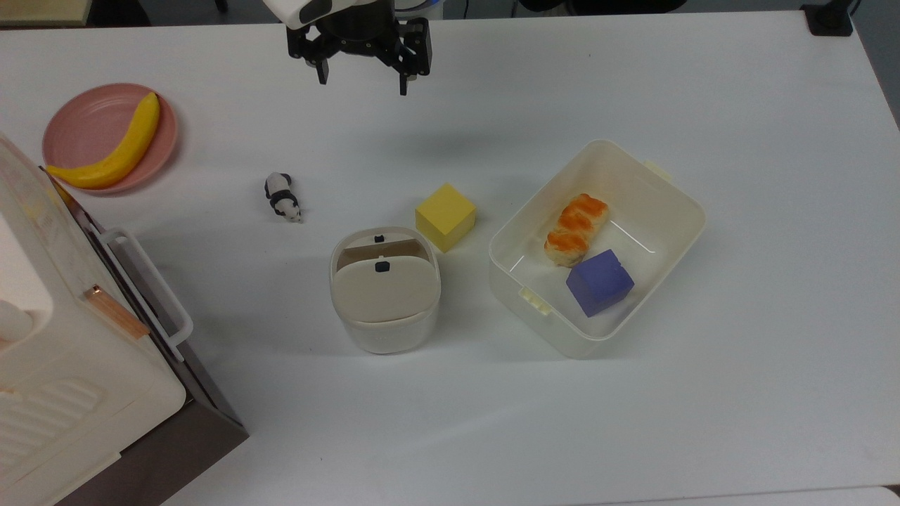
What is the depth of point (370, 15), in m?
0.580
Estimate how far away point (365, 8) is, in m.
0.568
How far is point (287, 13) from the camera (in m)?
0.519
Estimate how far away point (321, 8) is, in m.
0.536
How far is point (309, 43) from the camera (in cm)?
68.0
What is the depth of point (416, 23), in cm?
63.4
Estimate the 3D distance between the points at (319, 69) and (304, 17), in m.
0.165
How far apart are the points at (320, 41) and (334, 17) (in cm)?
9.5
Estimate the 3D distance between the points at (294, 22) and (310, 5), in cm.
2.0
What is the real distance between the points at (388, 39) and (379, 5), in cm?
6.1
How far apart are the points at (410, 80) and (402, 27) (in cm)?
7.6
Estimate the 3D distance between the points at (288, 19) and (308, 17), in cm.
1.9
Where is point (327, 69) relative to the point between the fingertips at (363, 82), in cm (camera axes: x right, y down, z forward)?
-4.1, -1.3, -0.6
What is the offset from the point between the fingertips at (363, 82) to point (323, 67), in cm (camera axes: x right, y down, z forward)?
-4.2, -1.0, -2.8
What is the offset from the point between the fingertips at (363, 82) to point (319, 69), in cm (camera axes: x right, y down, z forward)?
-4.5, -0.6, -3.0
